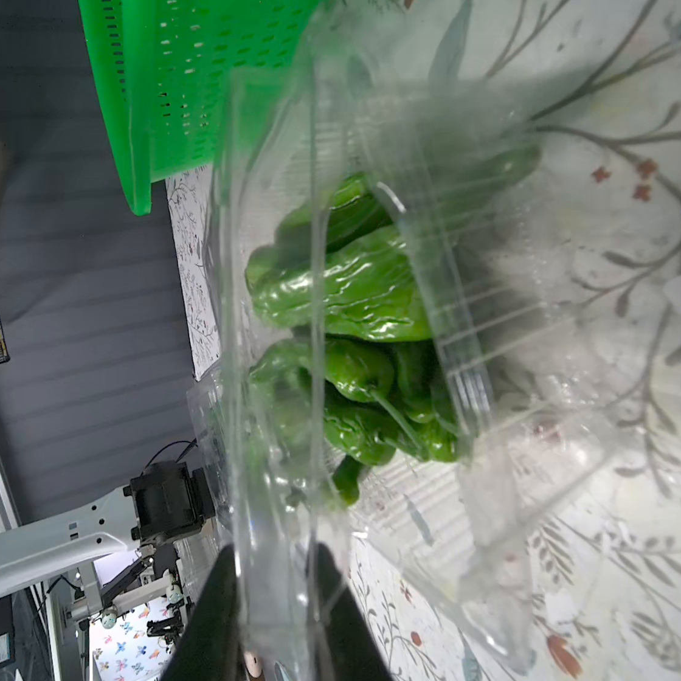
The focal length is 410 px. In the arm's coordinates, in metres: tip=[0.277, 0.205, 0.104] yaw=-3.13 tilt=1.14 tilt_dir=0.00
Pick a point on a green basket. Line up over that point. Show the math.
Green basket: at (171, 34)
Going straight down, the gripper lands at: (563, 443)
Error right in the picture ≈ -0.143 m
Error up in the picture ≈ 0.116 m
Picture right, in the arm's axes = (cos(yaw), sin(yaw)) = (cos(-3.13), sin(-3.13)) = (-1.000, -0.012)
Picture up, in the arm's axes = (-sin(yaw), cos(yaw)) = (0.012, -1.000)
Move = error right · picture right + error up · picture up = -0.143 · (-1.000, -0.012) + 0.116 · (0.012, -1.000) = (0.144, -0.114) m
Target = tip + move = (0.277, 0.205) + (0.144, -0.114) = (0.421, 0.091) m
Distance to move = √(0.144² + (-0.114)²) = 0.184 m
Lined up already (within 0.02 m)? 0.184 ≥ 0.02, so no
